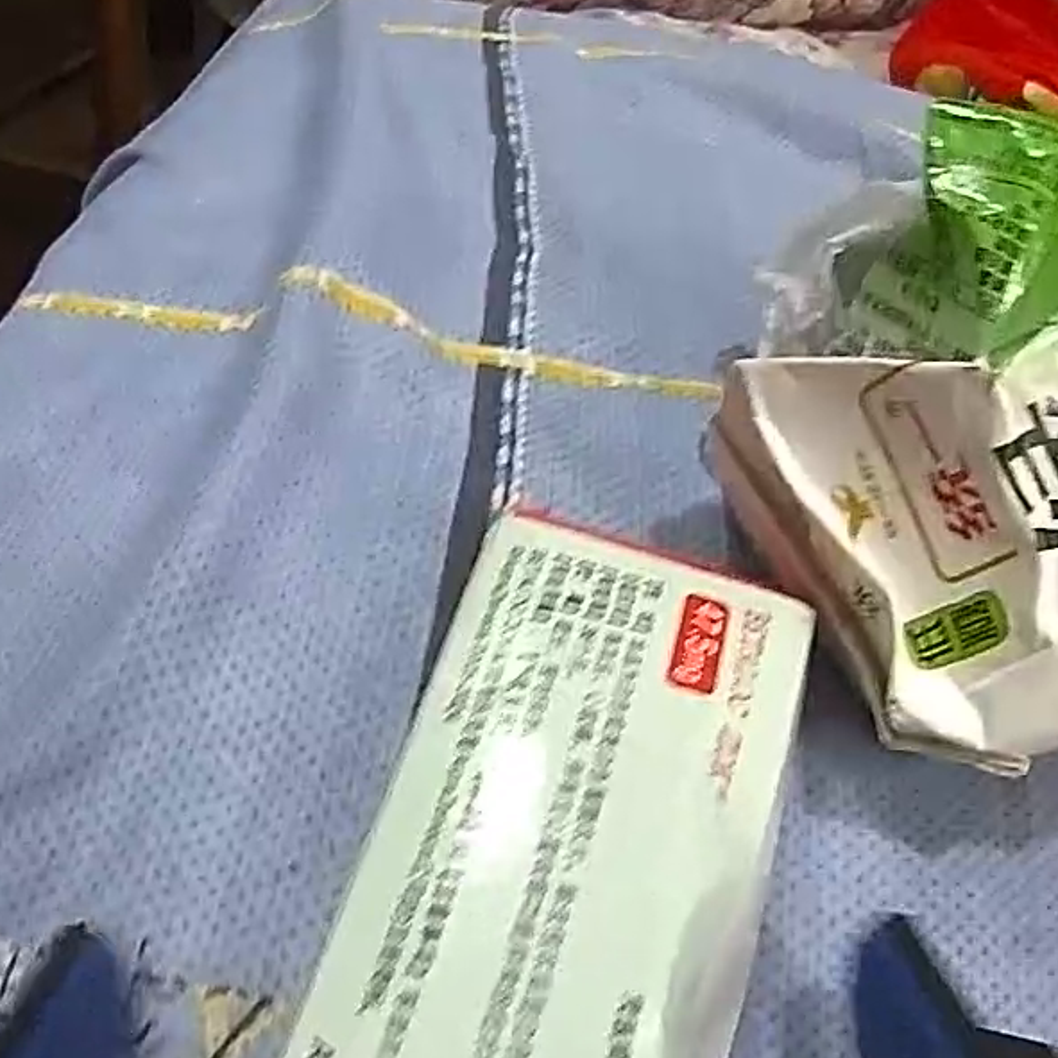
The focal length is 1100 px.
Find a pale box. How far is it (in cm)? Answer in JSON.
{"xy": [545, 989], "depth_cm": 10.6}
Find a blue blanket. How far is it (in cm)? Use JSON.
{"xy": [133, 577], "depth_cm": 15.8}
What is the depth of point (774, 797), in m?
0.123
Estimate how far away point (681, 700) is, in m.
0.129
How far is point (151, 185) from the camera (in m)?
0.227
